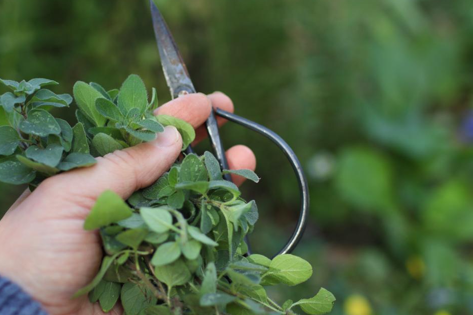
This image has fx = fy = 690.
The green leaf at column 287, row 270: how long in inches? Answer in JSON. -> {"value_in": 1.0}
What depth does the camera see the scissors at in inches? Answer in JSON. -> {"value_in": 16.7}
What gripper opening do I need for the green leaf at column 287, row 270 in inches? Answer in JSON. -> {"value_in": 0.6}
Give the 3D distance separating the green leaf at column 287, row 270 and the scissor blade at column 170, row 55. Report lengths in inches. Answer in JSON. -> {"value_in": 6.0}
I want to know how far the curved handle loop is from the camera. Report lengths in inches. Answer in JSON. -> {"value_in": 15.7}
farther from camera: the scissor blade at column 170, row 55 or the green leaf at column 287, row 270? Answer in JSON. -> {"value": "scissor blade"}
